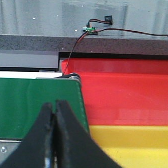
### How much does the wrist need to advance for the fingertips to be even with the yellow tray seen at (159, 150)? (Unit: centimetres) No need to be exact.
20 centimetres.

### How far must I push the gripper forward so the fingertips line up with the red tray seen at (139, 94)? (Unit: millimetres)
361 millimetres.

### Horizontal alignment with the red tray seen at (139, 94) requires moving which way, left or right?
Right.

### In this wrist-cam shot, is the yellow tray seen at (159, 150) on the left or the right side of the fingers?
Right.

